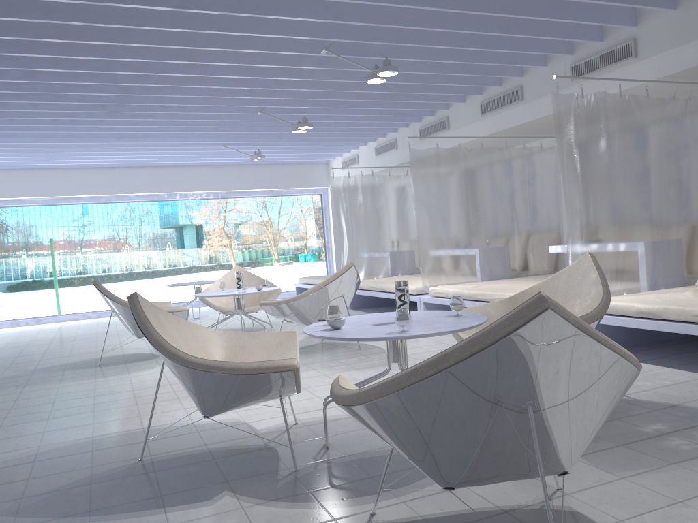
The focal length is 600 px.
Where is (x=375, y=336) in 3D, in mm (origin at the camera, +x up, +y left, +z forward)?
(-292, -105, 2365)

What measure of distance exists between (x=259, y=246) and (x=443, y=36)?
8.26 meters

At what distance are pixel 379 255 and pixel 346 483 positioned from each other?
21.1ft

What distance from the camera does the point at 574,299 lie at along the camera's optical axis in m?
3.26

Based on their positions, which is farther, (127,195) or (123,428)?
(127,195)

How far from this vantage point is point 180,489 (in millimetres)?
2339

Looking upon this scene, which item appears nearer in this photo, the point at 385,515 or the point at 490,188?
the point at 385,515

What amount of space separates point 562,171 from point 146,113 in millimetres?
4579

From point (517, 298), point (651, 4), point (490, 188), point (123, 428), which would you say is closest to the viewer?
point (123, 428)

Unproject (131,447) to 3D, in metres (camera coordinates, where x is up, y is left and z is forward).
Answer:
(-0.90, 1.05, 2.91)

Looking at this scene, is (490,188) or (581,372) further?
(490,188)

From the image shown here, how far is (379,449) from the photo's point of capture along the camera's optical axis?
104 inches

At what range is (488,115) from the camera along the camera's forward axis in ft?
21.9

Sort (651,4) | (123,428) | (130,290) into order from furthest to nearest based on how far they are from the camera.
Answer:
(130,290)
(651,4)
(123,428)

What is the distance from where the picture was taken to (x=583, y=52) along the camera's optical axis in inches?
210

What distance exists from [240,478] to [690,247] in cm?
399

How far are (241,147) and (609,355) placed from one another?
832 centimetres

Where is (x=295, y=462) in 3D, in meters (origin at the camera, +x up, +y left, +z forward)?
(-0.82, 0.22, 2.46)

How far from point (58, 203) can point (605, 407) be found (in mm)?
9769

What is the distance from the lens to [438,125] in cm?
760

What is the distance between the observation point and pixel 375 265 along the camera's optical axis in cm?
860

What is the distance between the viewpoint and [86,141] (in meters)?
7.76

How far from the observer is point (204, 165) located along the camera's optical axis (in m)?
10.4
